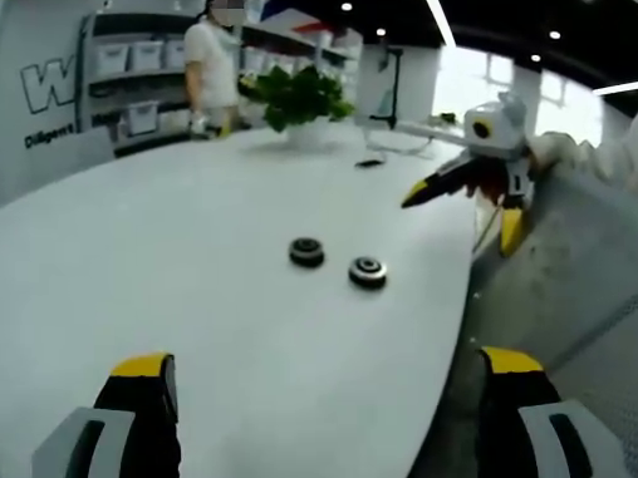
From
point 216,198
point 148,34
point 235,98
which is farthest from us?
point 148,34

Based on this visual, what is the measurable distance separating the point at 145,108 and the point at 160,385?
249.4cm

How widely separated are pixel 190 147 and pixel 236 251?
84.8cm

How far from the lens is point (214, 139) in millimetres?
1107

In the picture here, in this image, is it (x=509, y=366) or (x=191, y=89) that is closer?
(x=509, y=366)

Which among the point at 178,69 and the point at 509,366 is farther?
the point at 178,69

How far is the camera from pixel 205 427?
0.456 feet

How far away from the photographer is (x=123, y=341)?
0.608 feet

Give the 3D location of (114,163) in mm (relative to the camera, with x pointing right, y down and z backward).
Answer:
(-765, -277, -765)

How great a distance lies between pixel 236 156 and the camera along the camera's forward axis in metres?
0.808

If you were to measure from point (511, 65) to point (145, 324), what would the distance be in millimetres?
6014

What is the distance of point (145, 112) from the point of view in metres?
1.768

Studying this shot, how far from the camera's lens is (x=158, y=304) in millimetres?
236

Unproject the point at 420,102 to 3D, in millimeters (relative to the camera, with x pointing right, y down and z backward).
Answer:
(2017, -2732, -4616)

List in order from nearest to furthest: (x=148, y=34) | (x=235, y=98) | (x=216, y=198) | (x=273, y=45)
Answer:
(x=216, y=198), (x=235, y=98), (x=148, y=34), (x=273, y=45)

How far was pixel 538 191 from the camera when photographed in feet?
0.904

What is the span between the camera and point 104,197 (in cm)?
47.4

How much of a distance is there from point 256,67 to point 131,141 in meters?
1.553

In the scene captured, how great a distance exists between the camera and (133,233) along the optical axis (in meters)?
0.347

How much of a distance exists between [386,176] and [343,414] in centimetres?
63.6

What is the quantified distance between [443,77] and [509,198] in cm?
551.3

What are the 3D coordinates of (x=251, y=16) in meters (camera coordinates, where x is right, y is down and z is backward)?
(-0.727, -2.353, -2.069)

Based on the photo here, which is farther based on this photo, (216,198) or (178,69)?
(178,69)
